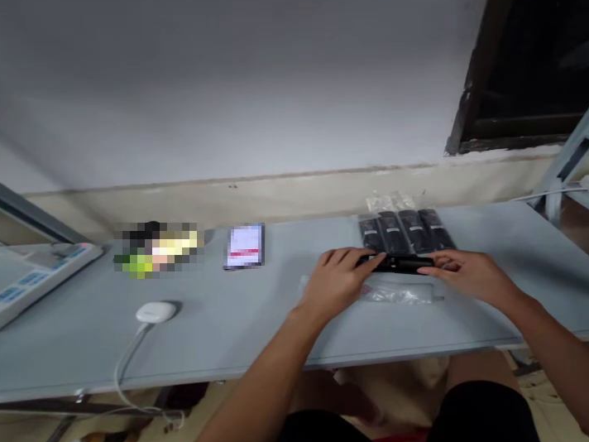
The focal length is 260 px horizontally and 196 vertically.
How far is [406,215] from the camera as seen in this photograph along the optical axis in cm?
59.1

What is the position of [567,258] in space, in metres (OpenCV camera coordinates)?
(0.513, 0.096, 0.401)

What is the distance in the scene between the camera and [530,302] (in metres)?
0.295

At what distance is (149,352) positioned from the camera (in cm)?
47.8

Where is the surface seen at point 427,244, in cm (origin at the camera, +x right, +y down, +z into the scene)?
(27.3, 6.4, 49.7)

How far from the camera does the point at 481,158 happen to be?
1.796 feet

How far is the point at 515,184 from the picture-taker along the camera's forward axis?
56.8 centimetres

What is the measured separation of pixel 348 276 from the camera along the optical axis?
37.8cm

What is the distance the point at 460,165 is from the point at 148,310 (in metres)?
0.742

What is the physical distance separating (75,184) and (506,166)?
40.62 inches

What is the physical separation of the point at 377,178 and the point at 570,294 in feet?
1.570

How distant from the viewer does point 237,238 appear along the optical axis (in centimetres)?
66.1

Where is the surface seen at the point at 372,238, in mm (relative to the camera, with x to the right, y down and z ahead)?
(170, 50, 546)

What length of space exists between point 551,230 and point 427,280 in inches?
13.33

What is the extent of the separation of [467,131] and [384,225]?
0.350 meters

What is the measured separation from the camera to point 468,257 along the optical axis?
34.7 cm

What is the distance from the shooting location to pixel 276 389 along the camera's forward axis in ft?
1.095
